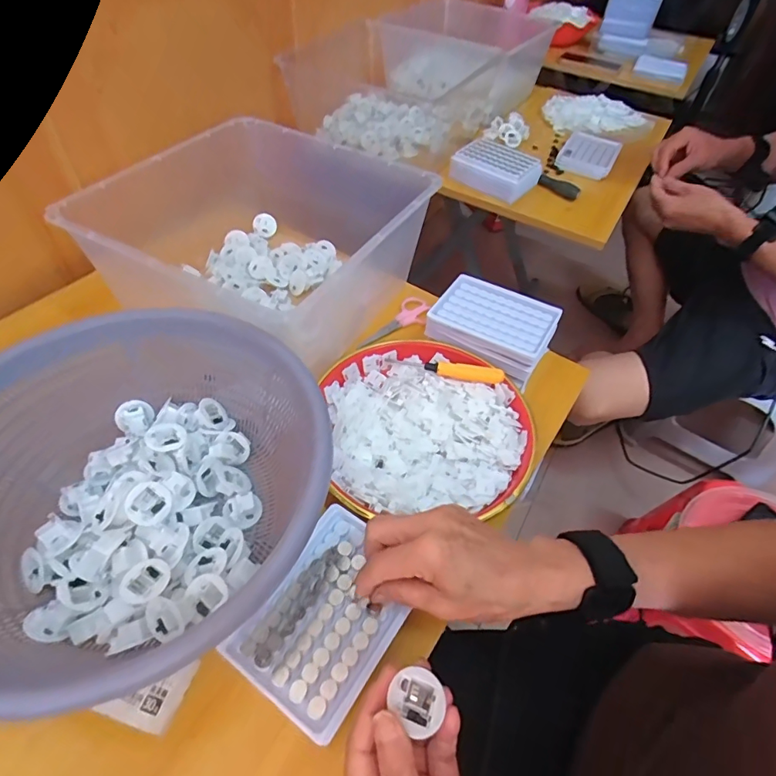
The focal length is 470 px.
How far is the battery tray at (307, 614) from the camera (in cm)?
33.8
